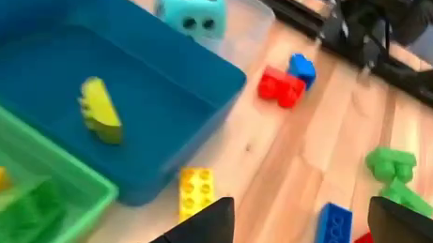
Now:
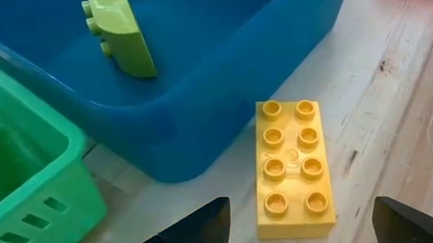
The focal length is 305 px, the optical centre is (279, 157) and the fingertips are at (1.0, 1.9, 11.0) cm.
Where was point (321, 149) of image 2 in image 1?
[211, 194]
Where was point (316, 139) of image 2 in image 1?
[209, 189]
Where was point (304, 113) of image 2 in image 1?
[204, 175]
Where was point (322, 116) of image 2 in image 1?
[213, 178]
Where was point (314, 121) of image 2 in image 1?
[209, 180]
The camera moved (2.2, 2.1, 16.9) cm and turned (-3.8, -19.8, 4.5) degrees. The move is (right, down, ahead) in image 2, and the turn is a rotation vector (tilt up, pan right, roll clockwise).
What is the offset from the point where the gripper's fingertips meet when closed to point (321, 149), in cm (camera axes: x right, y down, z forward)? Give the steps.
Match in image 1: (211, 194)
Lens distortion: small
With the camera's turn undone = (211, 194) rotated by (3.8, 19.8, -4.5) degrees = (320, 174)
Parallax in y = 174 − 149 = 25 px
Pixels from centre = 174 − 157 = 17 px
Depth = (focal length × move down − pixels from centre × move ahead) ÷ parallax = (305 × 2.1 − 17 × 16.9) ÷ 25 = (640.5 − 287.3) ÷ 25 = 353.2 ÷ 25 = 14.1 cm
Right of the camera = (x − centre x) × depth ÷ focal length = (321 − 279) × 14.1 ÷ 305 = 1.9 cm
Down from the camera = (y − centre y) × depth ÷ focal length = (149 − 157) × 14.1 ÷ 305 = -0.4 cm
From the fingertips = (right, down, depth) − fingertips = (1.9, -0.4, 14.1) − (1.0, 1.9, 11.0) = (0.9, -2.3, 3.1) cm
Is that point where the fingertips would close? no
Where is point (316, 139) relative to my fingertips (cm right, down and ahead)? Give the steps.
Match in image 1: (209, 189)
Lens distortion: small
With the camera's turn undone = (209, 189) rotated by (3.8, 19.8, -4.5) degrees = (318, 169)
Parallax in y = 169 − 139 = 30 px
Pixels from centre = 169 − 157 = 12 px
Depth = (focal length × move down − pixels from centre × move ahead) ÷ parallax = (305 × 2.1 − 12 × 16.9) ÷ 30 = (640.5 − 202.8) ÷ 30 = 437.7 ÷ 30 = 14.6 cm
Right of the camera = (x − centre x) × depth ÷ focal length = (316 − 279) × 14.6 ÷ 305 = 1.8 cm
Down from the camera = (y − centre y) × depth ÷ focal length = (139 − 157) × 14.6 ÷ 305 = -0.9 cm
From the fingertips = (right, down, depth) − fingertips = (1.8, -0.9, 14.6) − (1.0, 1.9, 11.0) = (0.8, -2.8, 3.6) cm
Is that point where the fingertips would close? no
